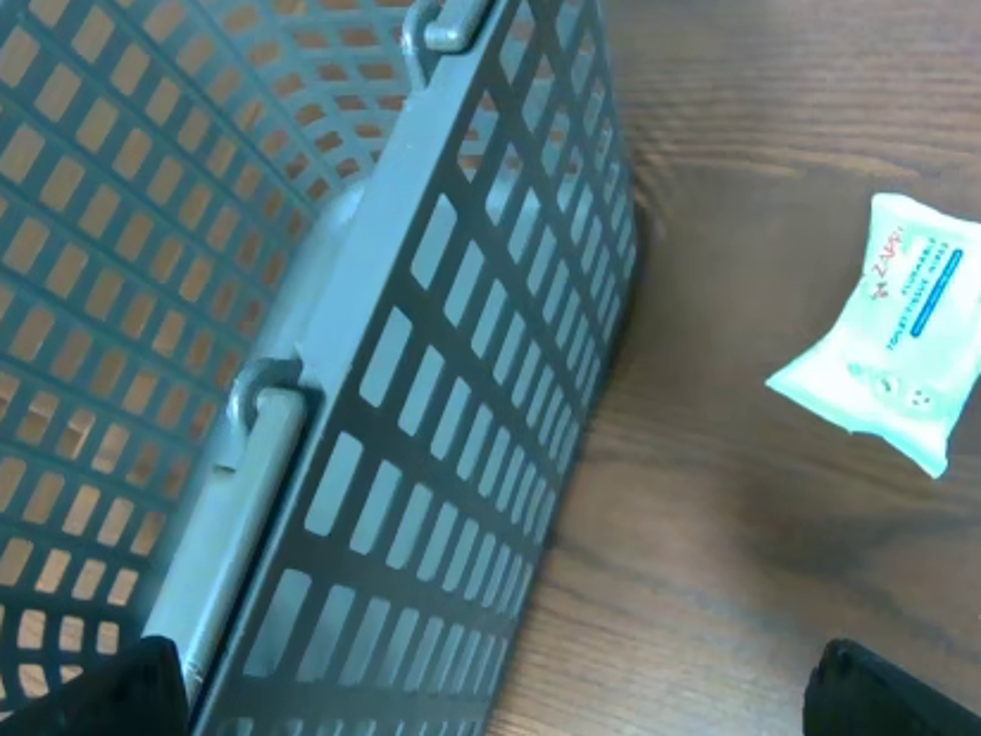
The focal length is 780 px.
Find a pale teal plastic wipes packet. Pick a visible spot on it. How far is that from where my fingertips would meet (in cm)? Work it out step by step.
Where the fingertips would meet: pixel (480, 681), depth ≈ 9.5 cm
Pale teal plastic wipes packet: pixel (882, 379), depth ≈ 36.4 cm
Ahead = object depth − fingertip depth = 36.4 − 9.5 = 26.9 cm
Right of the fingertips ≈ 18.7 cm
Down from the fingertips ≈ -4.7 cm
Distance = √(ahead² + right² + down²) = √(26.9² + 18.7² + (-4.7)²) = 33.1 cm
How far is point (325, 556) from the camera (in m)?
0.181
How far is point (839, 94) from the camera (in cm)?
45.9
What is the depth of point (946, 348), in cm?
36.1
